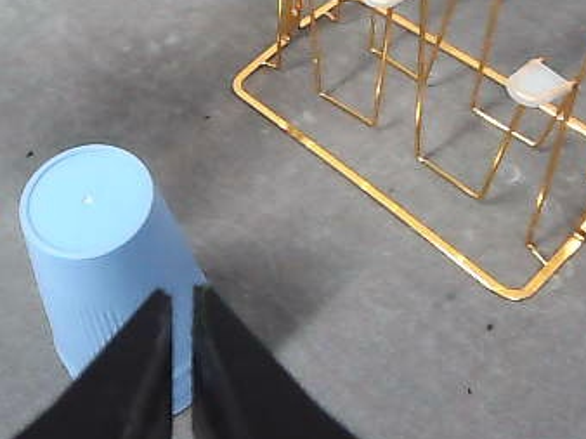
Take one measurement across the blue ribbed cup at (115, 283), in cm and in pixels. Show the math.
True size ≈ 7.1 cm
Endpoints: (43, 304), (195, 260)
Size in pixels = √((195 - 43)² + (304 - 260)²) = 158 px
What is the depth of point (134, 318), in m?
0.11
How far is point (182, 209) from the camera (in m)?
0.48
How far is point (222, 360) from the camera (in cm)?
9.6
